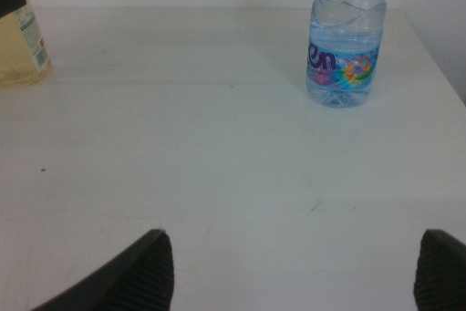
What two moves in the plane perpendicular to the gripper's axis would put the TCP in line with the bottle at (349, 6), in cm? You'd go 5.3 centimetres right and 6.1 centimetres up.
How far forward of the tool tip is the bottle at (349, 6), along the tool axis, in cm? About 25.7 centimetres.
